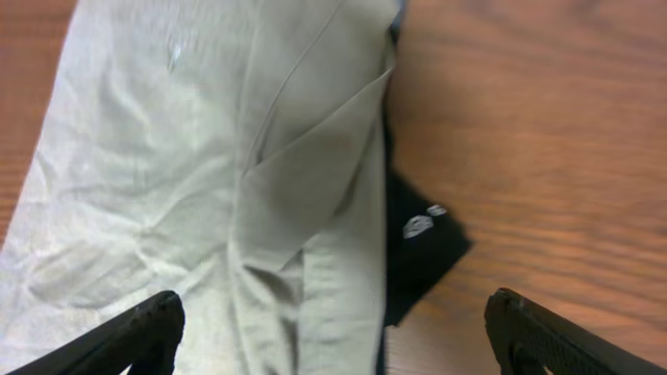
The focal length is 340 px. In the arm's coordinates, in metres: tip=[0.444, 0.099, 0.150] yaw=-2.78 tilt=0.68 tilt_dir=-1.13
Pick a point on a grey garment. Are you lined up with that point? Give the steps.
Grey garment: pixel (202, 194)
Where the gripper would land if lowered straight down: (347, 284)
Offset right in the picture ~ -0.095 m
Offset up in the picture ~ 0.057 m
Picture right, in the arm's axes = (cos(yaw), sin(yaw)) = (cos(-2.78), sin(-2.78)) = (-0.935, -0.354)
Picture up, in the arm's axes = (-sin(yaw), cos(yaw)) = (0.354, -0.935)
Move = offset right * picture right + offset up * picture up = -0.095 * (-0.935, -0.354) + 0.057 * (0.354, -0.935) = (0.109, -0.020) m
Goal = tip + move = (0.444, 0.099) + (0.109, -0.020) = (0.553, 0.079) m
Length of the move = sqrt(0.109**2 + (-0.020)**2) = 0.111 m
Lined up (within 0.02 m)? 0.111 >= 0.02, so no
